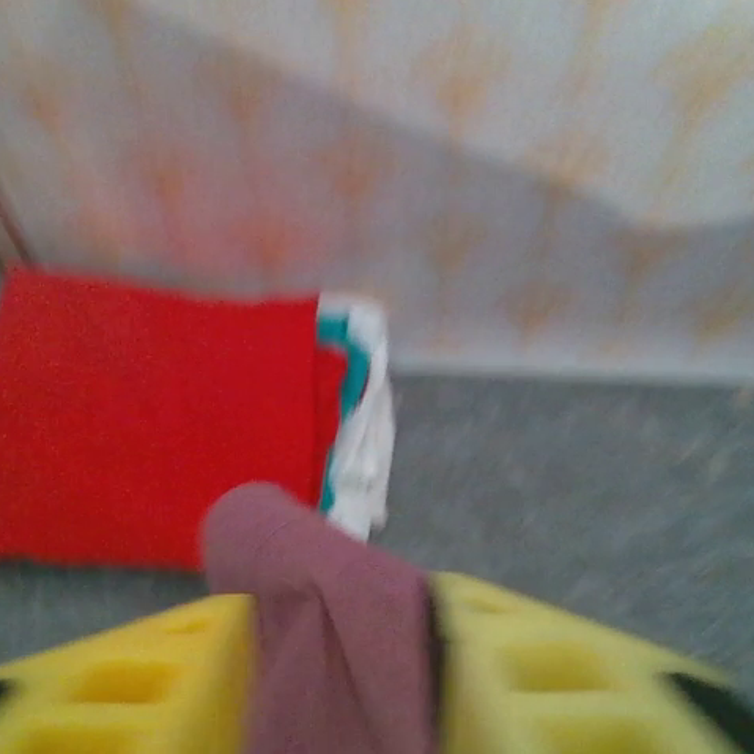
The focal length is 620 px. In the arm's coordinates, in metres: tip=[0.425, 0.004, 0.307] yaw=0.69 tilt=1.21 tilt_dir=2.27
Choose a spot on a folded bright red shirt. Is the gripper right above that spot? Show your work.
Folded bright red shirt: pixel (131, 416)
Going straight down, the gripper lands: below the picture
Error right in the picture ≈ -0.148 m
Error up in the picture ≈ 0.230 m
Picture right, in the arm's axes = (cos(yaw), sin(yaw)) = (cos(0.69), sin(0.69)) = (0.771, 0.637)
Picture up, in the arm's axes = (-sin(yaw), cos(yaw)) = (-0.637, 0.771)
Move = error right × picture right + error up × picture up = -0.148 × (0.771, 0.637) + 0.230 × (-0.637, 0.771) = (-0.261, 0.083) m
Target = tip + move = (0.425, 0.004) + (-0.261, 0.083) = (0.164, 0.087) m
Length of the move = √((-0.261)² + 0.083²) = 0.274 m
Lined up (within 0.02 m)? 0.274 ≥ 0.02, so no
